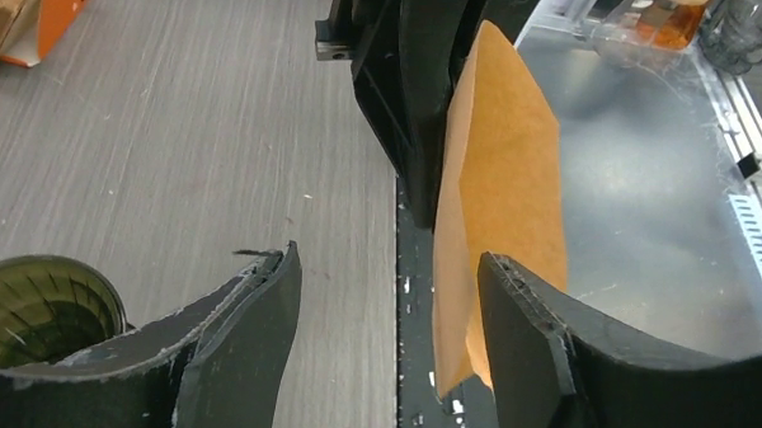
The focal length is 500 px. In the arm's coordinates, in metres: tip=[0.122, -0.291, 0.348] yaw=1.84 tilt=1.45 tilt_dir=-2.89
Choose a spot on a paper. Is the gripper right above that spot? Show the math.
Paper: at (498, 201)
Spot straight below the gripper: (321, 427)
Error right in the image ≈ 0.031 m
Error up in the image ≈ 0.016 m
Image right, in the arm's axes = (cos(yaw), sin(yaw)) = (cos(1.84), sin(1.84)) = (-0.266, 0.964)
Image up, in the arm's axes = (-sin(yaw), cos(yaw)) = (-0.964, -0.266)
Move = error right × image right + error up × image up = 0.031 × (-0.266, 0.964) + 0.016 × (-0.964, -0.266) = (-0.024, 0.026) m
New position = tip + move = (0.122, -0.291) + (-0.024, 0.026) = (0.098, -0.265) m
Length of the move = √((-0.024)² + 0.026²) = 0.035 m
Lined up (within 0.02 m)? 0.035 ≥ 0.02, so no
